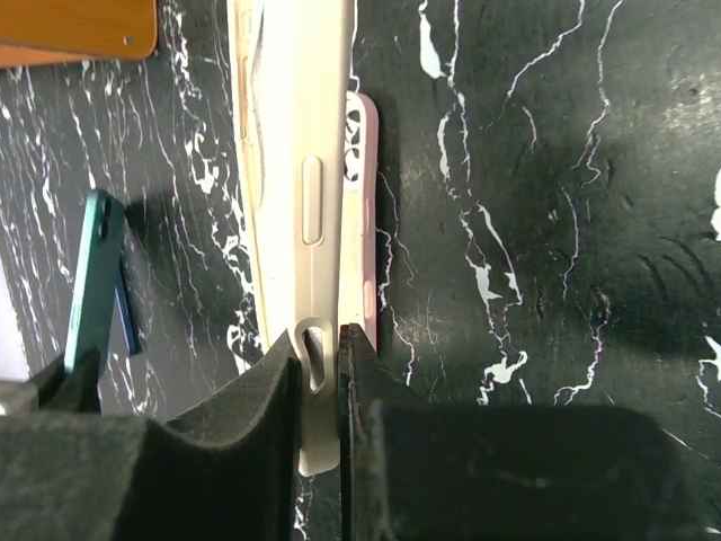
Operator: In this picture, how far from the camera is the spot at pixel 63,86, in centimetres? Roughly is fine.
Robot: About 45 centimetres
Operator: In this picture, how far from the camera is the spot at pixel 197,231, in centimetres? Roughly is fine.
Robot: About 35 centimetres
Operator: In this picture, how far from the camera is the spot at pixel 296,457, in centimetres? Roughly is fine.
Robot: About 12 centimetres
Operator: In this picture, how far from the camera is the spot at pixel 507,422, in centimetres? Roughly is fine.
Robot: About 3 centimetres
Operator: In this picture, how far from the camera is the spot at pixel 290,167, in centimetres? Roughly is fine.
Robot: About 9 centimetres
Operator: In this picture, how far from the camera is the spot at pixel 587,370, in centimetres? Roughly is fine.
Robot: About 19 centimetres
